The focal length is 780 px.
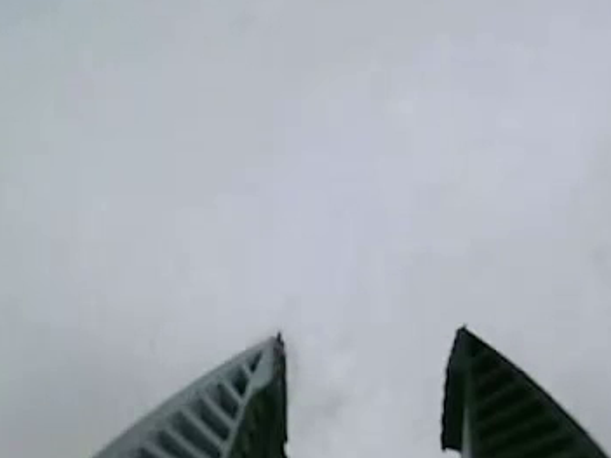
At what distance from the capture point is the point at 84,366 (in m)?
0.271

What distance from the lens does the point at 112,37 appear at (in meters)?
0.388

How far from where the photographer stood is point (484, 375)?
122 mm

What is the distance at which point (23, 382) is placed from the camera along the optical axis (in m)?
0.271

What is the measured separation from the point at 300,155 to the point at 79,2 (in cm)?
17.5

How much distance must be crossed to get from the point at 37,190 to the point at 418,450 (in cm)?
19.2

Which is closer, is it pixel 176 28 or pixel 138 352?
pixel 138 352

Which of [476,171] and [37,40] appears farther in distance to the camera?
[37,40]

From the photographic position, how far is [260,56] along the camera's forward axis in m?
0.359

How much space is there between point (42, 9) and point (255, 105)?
0.489ft

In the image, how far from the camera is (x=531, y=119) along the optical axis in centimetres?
30.5

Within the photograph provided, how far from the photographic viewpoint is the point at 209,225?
0.984 feet

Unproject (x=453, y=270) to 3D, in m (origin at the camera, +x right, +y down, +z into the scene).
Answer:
(0.051, 0.014, 0.267)

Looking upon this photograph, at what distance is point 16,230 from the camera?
1.037ft

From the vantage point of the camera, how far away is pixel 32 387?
10.61 inches

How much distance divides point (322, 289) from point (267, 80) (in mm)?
117

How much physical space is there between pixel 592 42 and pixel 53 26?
261 millimetres

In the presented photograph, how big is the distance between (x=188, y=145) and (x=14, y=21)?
14.7cm

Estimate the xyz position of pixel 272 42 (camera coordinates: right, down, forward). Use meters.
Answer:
(-0.015, -0.087, 0.364)

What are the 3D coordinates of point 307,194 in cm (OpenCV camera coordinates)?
(0.1, -1.3, 30.1)

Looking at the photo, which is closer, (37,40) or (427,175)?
(427,175)
